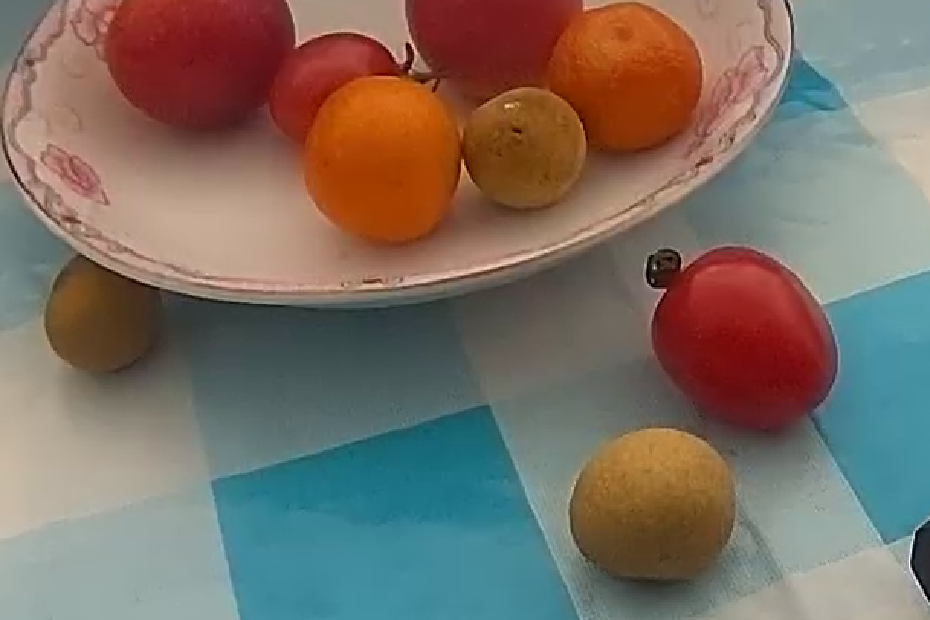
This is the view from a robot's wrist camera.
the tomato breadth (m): 0.033
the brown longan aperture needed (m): 0.028
